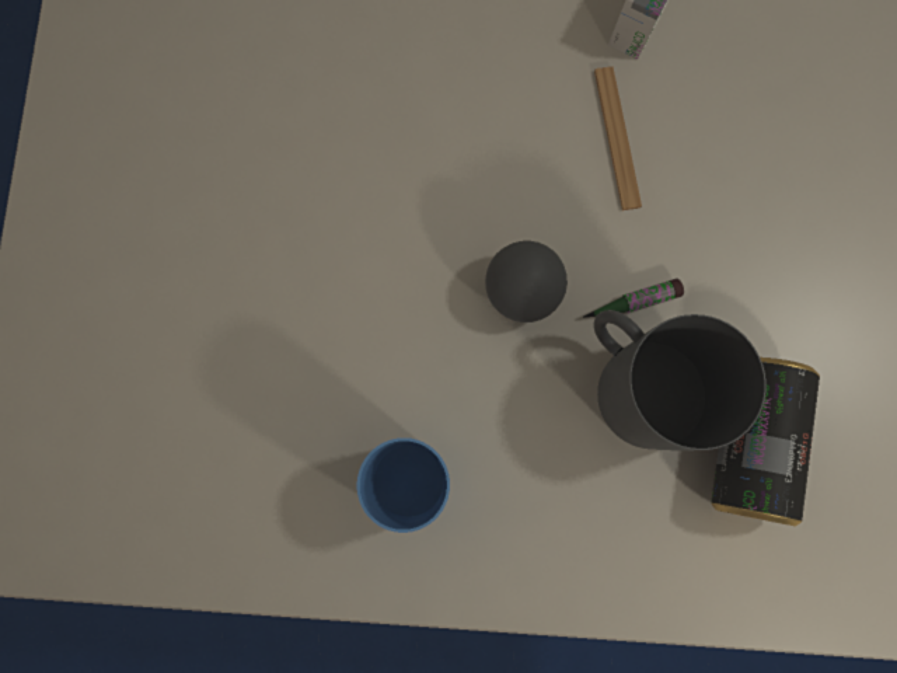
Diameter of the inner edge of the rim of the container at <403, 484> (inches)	2.4 inches
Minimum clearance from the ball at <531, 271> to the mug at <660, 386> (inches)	1.2 inches
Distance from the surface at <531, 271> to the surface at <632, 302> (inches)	4.1 inches
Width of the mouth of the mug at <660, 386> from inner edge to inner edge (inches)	3.6 inches
